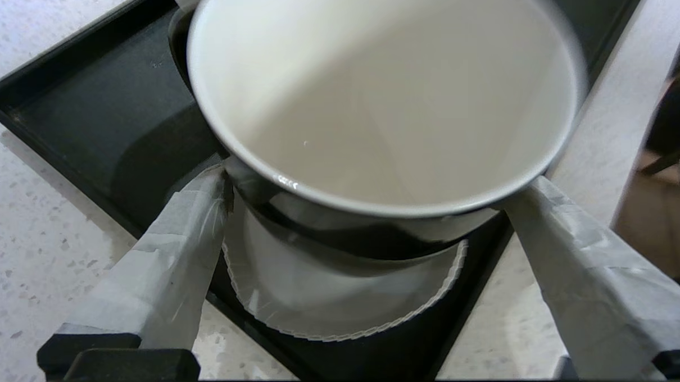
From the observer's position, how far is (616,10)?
25.7 cm

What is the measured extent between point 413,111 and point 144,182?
0.452ft

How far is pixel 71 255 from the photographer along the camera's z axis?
0.548 ft

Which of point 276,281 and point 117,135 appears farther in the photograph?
point 117,135

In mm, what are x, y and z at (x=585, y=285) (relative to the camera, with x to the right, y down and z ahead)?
(59, 23, 88)

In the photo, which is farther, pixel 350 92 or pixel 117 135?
pixel 117 135

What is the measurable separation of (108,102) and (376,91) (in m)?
0.161

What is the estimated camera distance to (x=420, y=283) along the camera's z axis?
0.504 feet

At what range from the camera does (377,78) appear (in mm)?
129

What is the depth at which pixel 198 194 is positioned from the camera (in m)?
0.115

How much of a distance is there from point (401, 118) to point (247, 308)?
0.096 meters

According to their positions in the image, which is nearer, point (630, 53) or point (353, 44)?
point (353, 44)

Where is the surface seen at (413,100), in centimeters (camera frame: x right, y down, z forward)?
(2.6, -3.2, 12.8)

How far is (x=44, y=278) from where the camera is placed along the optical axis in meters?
0.162

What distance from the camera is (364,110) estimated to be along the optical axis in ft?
0.447

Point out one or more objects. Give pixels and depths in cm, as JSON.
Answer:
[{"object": "white saucer", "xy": [334, 303], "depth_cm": 15.0}]

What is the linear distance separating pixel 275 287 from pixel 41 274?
0.362 ft

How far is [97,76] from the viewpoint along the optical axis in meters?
0.209
